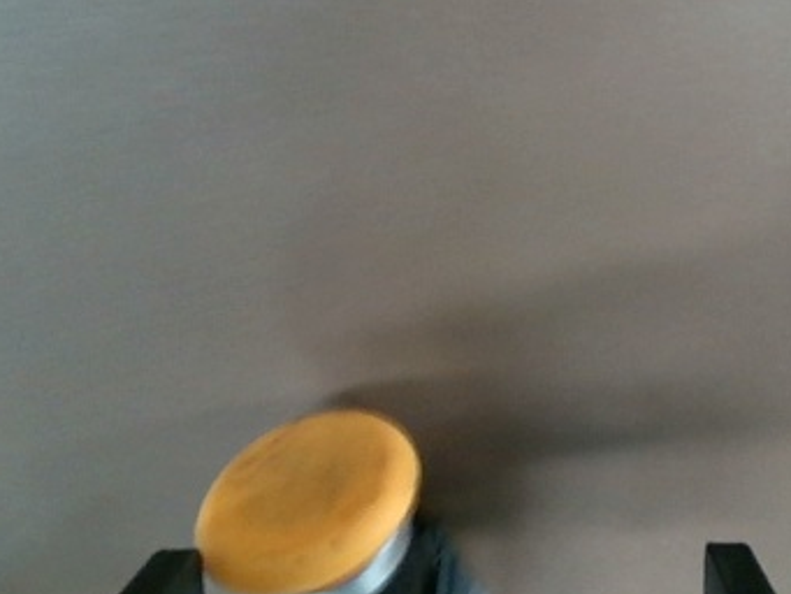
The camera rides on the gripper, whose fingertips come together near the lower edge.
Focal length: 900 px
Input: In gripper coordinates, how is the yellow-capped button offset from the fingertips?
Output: left by 26 millimetres; up by 16 millimetres; back by 11 millimetres
